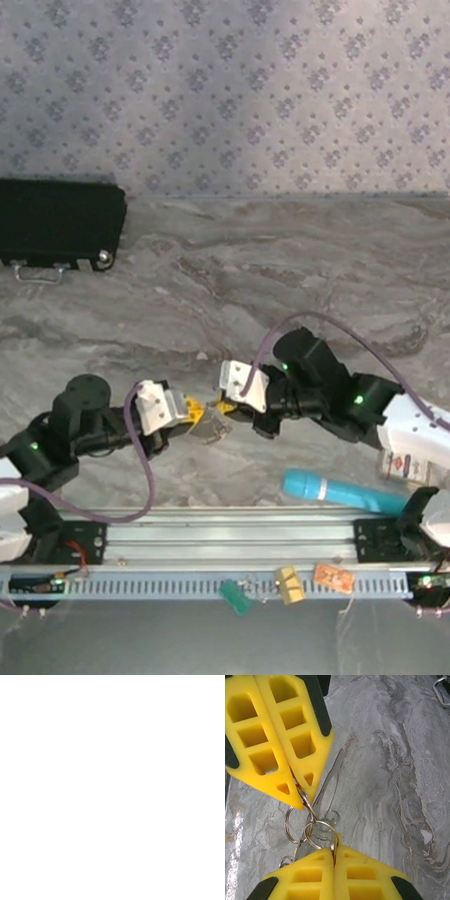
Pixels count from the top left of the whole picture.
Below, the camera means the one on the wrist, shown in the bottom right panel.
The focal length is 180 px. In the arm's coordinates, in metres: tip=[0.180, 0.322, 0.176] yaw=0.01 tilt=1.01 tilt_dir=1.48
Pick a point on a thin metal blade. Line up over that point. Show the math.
Thin metal blade: pixel (334, 771)
Going straight down, the gripper lands at: (314, 884)
Offset right in the image ≈ 0.026 m
Offset up in the image ≈ 0.169 m
Image right, in the arm's axes = (cos(yaw), sin(yaw)) = (cos(0.01), sin(0.01)) = (1.000, 0.010)
Image up, in the arm's axes = (-sin(yaw), cos(yaw)) = (-0.010, 1.000)
Move = offset right · image right + offset up · image up = 0.026 · (1.000, 0.010) + 0.169 · (-0.010, 1.000) = (0.024, 0.169) m
Target = tip + move = (0.180, 0.322) + (0.024, 0.169) = (0.204, 0.491) m
Distance to move = √(0.024² + 0.169²) = 0.171 m
Lined up before the move (within 0.02 m)? 0.171 ≥ 0.02, so no
